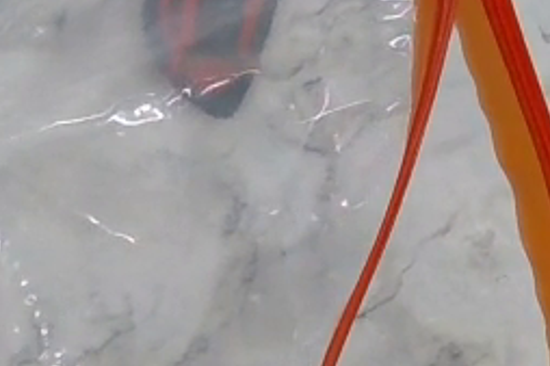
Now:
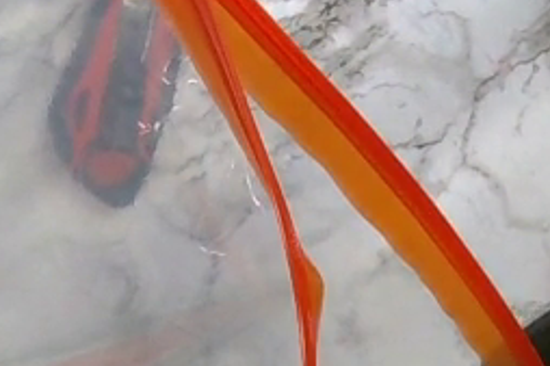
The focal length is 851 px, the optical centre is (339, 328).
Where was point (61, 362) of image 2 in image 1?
[165, 284]
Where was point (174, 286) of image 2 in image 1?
[284, 204]
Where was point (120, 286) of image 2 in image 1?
[226, 204]
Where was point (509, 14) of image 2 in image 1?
out of view
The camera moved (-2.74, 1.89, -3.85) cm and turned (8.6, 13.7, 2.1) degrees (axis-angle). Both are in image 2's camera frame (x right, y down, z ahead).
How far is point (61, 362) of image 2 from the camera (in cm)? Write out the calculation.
In image 1: (165, 284)
Lens distortion: small
With the camera's turn undone = (165, 284) rotated by (-8.6, -13.7, -2.1) degrees = (-63, 425)
Shift in x = -63 - 61 = -124 px
Pixels from centre = -63 - 339 = -402 px
Depth = (focal length * move right - pixels from centre * move ahead) / shift = (851 * (-2.74) - (-402) * (-3.85)) / (-124) = (-2331.74 - 1547.7) / (-124) = -3879.44 / (-124) = 31.3 cm
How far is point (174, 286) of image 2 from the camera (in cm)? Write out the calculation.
In image 1: (284, 204)
Lens distortion: small
With the camera's turn undone = (284, 204) rotated by (-8.6, -13.7, -2.1) degrees = (71, 336)
Shift in x = 71 - 174 = -103 px
Pixels from centre = 71 - 339 = -268 px
Depth = (focal length * move right - pixels from centre * move ahead) / shift = (851 * (-2.74) - (-268) * (-3.85)) / (-103) = (-2331.74 - 1031.8) / (-103) = -3363.54 / (-103) = 32.7 cm
